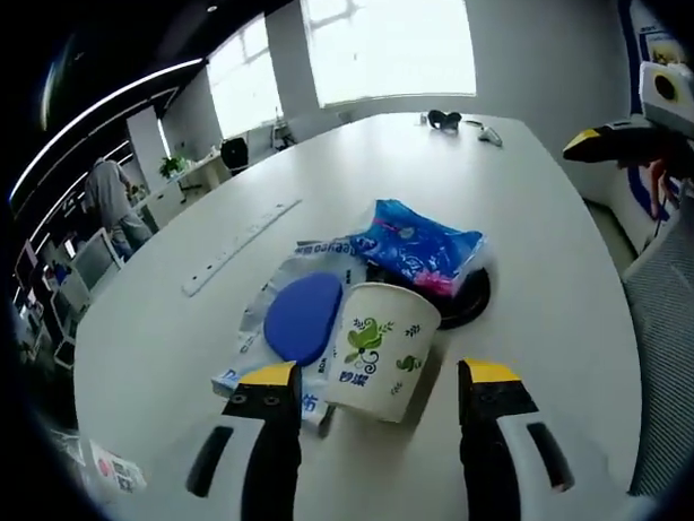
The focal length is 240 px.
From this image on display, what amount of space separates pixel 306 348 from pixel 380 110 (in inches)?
97.72

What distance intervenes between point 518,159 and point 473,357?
58.9 cm

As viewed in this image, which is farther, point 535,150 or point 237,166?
point 237,166

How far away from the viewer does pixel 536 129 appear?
1.37 meters

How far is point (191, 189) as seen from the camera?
4071 mm

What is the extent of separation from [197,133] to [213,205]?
4.80 meters

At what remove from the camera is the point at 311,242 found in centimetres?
31.0

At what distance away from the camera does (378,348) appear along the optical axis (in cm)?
13.1

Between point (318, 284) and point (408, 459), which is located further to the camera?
point (318, 284)

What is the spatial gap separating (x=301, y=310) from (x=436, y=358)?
0.14 metres

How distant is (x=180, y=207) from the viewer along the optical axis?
8.089 feet

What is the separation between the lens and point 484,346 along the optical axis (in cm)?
16.6

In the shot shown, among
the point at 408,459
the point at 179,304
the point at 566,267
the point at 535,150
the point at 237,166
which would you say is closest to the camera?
the point at 408,459

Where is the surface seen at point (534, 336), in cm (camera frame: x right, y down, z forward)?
(16.3, 6.7, 15.5)

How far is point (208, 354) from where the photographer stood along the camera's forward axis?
0.23 m

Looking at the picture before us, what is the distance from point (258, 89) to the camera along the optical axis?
260.4 cm

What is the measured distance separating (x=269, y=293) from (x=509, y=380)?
24.3 cm

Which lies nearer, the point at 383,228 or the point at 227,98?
the point at 383,228

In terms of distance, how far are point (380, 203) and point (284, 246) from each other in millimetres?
170

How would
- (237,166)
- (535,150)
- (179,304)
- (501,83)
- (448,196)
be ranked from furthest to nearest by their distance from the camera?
(237,166), (501,83), (535,150), (448,196), (179,304)

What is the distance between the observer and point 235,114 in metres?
3.05

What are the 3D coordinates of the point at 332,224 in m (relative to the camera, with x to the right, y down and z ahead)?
(-0.023, -0.057, 0.375)

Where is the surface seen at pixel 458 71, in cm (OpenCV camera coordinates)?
(92.4, -169.2, 145.0)
